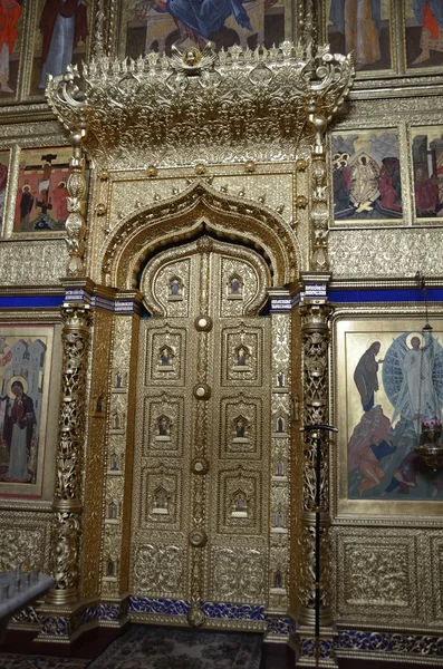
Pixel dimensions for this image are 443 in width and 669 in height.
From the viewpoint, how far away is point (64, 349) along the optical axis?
302 inches

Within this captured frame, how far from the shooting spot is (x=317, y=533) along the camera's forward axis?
6.47m

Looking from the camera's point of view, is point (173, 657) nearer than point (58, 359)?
Yes

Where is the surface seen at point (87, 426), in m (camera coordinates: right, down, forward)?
(-1.74, 1.20, 7.67)

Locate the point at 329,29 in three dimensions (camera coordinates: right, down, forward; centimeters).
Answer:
(152, -428, 827)

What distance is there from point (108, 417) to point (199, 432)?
4.11 feet

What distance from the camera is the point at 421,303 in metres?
7.30

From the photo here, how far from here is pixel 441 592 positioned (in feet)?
22.0

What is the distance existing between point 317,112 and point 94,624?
23.4ft

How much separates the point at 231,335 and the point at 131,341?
4.62 feet

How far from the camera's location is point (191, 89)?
25.3 ft

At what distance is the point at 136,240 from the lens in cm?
838

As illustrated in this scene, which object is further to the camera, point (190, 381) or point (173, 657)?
point (190, 381)

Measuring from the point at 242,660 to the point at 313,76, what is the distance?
718cm

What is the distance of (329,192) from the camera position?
25.6ft

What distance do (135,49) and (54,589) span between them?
745cm

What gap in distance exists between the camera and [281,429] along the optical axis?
762cm

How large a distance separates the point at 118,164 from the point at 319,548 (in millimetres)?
5761

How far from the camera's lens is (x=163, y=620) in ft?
25.0

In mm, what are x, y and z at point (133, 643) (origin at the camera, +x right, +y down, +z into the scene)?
(-1048, 3680, 6996)
